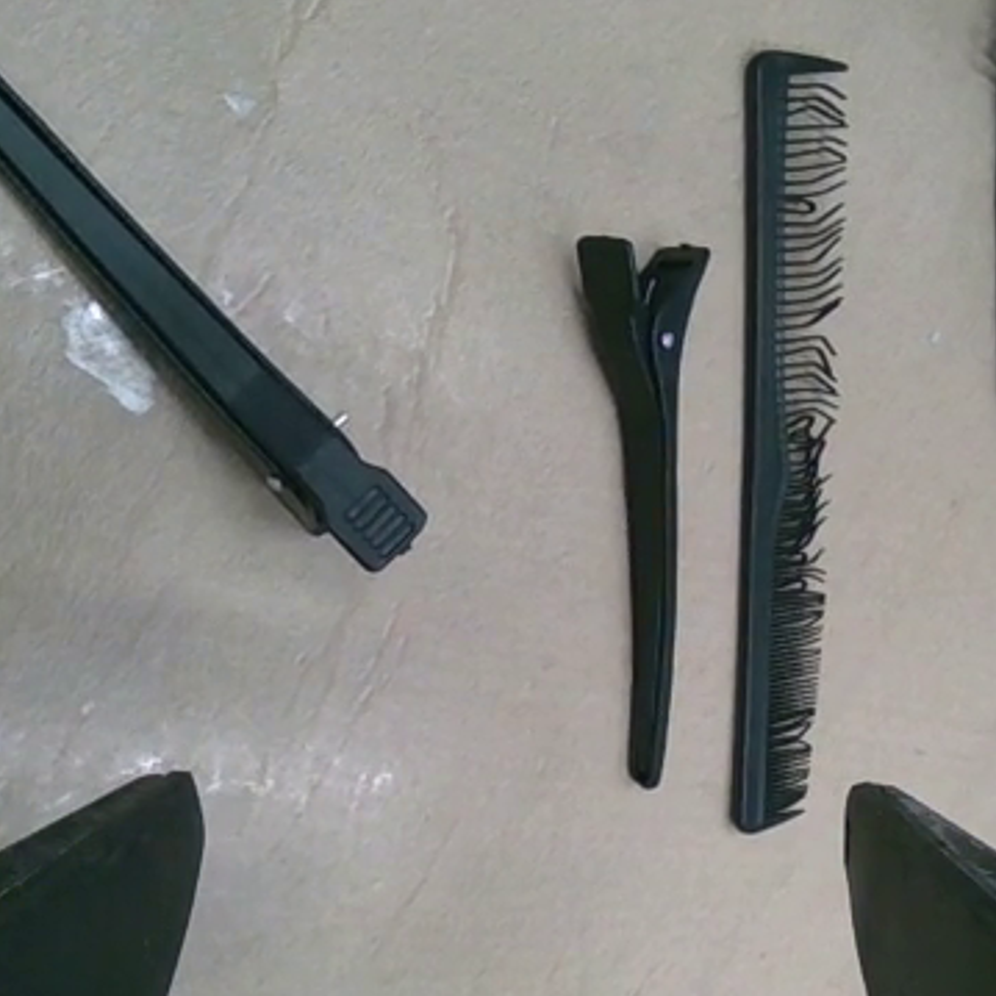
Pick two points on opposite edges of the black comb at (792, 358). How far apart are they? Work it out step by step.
True span ≈ 17.0 cm
Edge pixels: (783, 820), (798, 57)
Span in the image = √((798 − 783)² + (820 − 57)²) = 763 px
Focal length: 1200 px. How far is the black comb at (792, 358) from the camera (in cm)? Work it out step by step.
Depth = focal length × true span ÷ span in the image = 1200 × 17.0 ÷ 763 = 26.7 cm
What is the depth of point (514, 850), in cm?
24.9
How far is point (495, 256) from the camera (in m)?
0.215
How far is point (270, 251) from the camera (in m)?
0.191
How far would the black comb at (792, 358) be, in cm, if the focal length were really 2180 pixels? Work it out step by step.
Depth = focal length × true span ÷ span in the image = 2180 × 17.0 ÷ 763 = 48.6 cm
